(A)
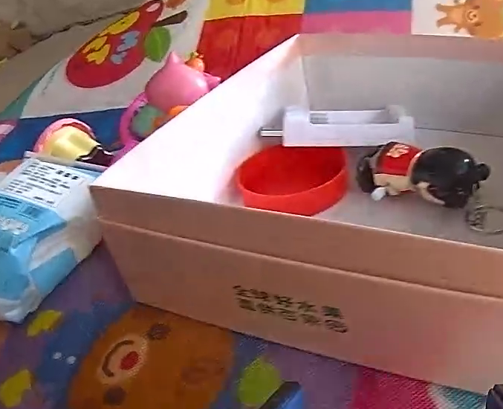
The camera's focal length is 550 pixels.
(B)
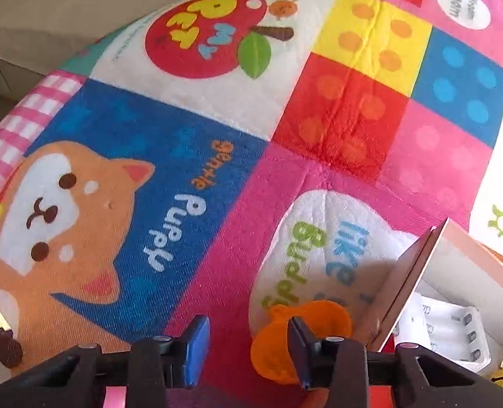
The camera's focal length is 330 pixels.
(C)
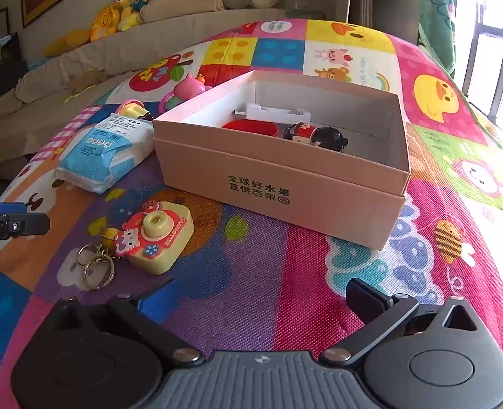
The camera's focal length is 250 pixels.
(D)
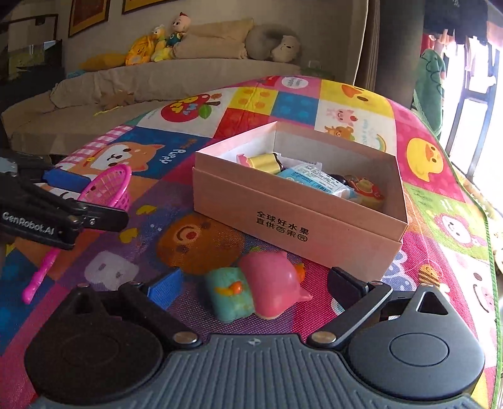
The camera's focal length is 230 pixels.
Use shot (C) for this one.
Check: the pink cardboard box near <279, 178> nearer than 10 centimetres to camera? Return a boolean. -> False
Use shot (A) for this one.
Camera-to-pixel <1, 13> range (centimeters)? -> Pixel <1, 13> sits about 154.1 centimetres away.
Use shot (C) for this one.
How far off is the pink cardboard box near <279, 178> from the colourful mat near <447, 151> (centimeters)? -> Roughly 33.4 centimetres in a straight line.
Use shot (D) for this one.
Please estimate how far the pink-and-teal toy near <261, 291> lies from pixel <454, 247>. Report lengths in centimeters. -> My estimate is 33.8 centimetres.
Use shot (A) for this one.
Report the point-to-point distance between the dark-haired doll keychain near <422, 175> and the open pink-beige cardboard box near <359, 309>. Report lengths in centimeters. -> Estimated: 10.8 centimetres.
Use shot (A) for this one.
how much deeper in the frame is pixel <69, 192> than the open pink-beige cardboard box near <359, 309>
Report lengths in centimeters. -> About 12.1 centimetres further away.
